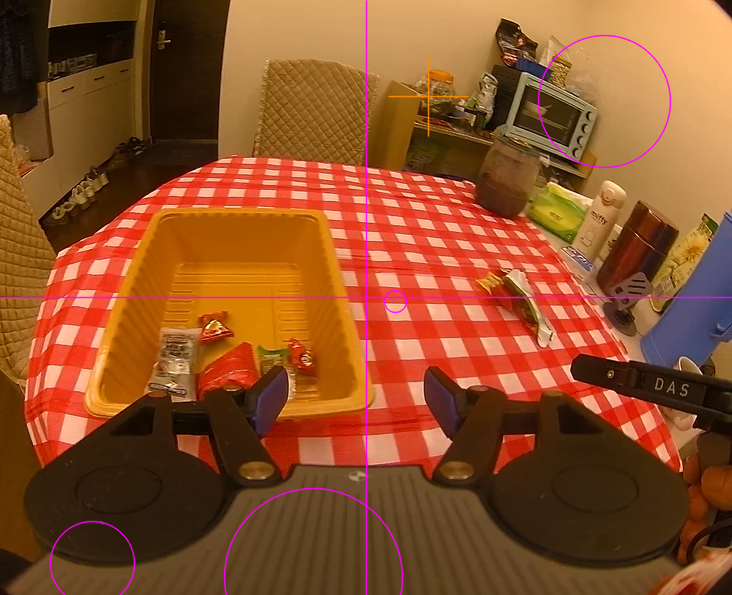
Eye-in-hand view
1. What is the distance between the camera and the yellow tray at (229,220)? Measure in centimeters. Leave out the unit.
38.7
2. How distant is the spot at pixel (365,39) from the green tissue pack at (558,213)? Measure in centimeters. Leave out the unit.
108.5
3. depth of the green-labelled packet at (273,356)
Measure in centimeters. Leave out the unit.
29.7
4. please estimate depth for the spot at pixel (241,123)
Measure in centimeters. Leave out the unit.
134.2
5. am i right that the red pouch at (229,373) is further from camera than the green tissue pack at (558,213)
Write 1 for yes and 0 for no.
0
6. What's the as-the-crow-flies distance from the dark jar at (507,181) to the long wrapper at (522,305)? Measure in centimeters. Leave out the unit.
34.4
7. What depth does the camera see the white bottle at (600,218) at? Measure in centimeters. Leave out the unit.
55.9
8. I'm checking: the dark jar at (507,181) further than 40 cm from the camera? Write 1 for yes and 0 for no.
1
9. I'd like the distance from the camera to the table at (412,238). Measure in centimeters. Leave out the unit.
54.6
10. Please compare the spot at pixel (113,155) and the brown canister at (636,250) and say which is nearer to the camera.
brown canister at (636,250)
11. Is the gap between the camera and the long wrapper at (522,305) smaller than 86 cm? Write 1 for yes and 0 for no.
1
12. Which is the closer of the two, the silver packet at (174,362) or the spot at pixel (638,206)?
silver packet at (174,362)
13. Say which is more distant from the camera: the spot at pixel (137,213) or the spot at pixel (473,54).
spot at pixel (473,54)
